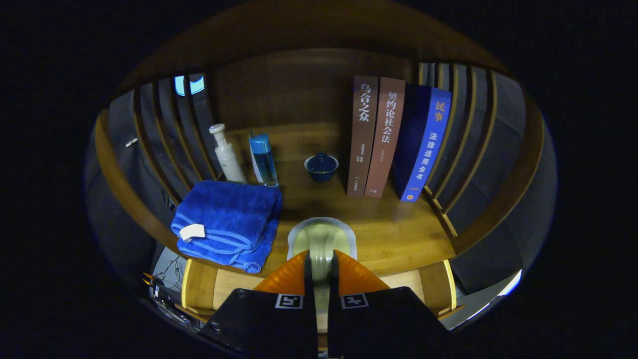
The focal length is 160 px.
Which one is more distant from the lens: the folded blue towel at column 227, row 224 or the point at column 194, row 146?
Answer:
The point at column 194, row 146 is the farther one.
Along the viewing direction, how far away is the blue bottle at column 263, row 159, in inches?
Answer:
Estimated at 12.2 inches.
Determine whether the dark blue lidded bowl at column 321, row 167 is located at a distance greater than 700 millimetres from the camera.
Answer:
No.
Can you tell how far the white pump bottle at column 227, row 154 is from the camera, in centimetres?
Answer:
29.6 centimetres from the camera.
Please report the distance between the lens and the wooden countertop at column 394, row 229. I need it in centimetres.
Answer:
Roughly 27.2 centimetres.
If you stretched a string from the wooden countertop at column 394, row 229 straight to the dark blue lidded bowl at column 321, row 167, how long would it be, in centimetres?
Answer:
Roughly 20.8 centimetres.
